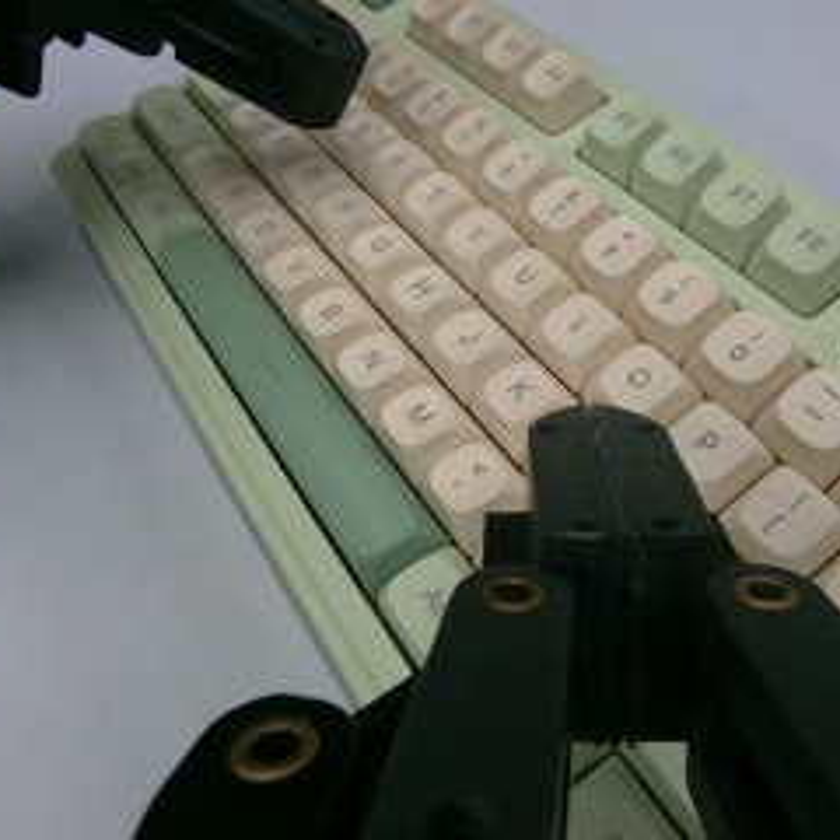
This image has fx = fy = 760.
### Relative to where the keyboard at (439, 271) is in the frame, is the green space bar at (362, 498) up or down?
Down

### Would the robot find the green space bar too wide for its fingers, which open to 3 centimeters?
No

